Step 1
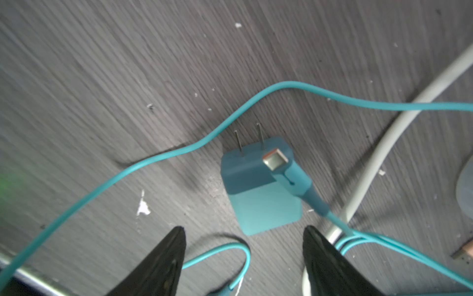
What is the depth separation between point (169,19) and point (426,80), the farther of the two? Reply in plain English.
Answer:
About 0.9 inches further away.
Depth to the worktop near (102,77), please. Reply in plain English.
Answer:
It's roughly 3.4 inches from the lens.
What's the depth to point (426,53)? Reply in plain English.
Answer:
Looks like 3.9 inches.
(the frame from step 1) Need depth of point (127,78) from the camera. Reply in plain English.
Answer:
Roughly 3.5 inches from the viewpoint.
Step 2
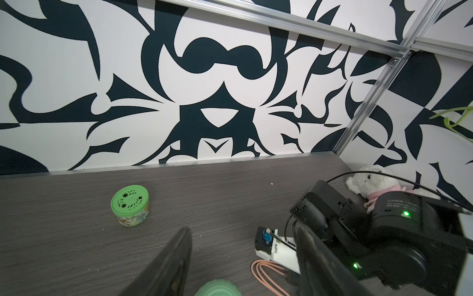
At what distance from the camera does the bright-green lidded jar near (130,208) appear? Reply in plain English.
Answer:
Looks like 13.3 inches.
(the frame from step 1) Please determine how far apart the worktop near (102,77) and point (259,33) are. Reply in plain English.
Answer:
Approximately 3.4 inches.
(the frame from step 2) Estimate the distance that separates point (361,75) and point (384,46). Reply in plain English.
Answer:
I get 4.1 inches.
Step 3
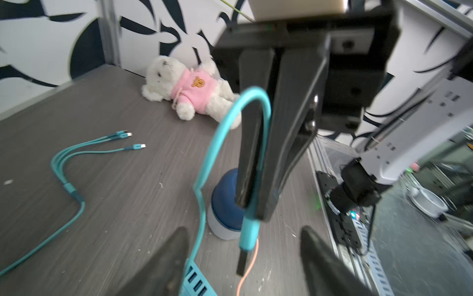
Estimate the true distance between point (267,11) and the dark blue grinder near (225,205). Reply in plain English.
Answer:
About 9.0 inches, straight-line.
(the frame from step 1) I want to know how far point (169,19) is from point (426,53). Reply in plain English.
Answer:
Best guess: 5.8 inches.
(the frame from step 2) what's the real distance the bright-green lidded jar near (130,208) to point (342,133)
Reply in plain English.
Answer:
33.2 inches
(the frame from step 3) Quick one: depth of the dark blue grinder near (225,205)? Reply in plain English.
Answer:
Close to 9.9 inches.
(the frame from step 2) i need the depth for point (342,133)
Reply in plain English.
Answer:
Looks like 30.5 inches.
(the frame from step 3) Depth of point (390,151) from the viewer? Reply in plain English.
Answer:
12.6 inches or so.
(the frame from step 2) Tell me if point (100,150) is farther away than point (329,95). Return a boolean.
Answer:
false
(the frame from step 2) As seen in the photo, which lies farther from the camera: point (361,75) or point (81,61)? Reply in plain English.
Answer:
It's point (361,75).
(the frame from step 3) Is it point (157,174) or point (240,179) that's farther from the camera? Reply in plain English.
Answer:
Point (157,174).
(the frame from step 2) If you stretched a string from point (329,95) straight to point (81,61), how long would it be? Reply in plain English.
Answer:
Roughly 27.9 inches in a straight line.
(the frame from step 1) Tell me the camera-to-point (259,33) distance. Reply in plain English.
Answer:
I'd estimate 3.4 inches.
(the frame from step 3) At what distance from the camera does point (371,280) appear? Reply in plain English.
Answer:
Maybe 14.1 inches.
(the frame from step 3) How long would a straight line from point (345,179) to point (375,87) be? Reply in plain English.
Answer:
14.7 inches
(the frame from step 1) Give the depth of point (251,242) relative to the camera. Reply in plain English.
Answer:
Depth: 5.2 inches.
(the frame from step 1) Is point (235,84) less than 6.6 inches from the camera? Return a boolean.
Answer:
true
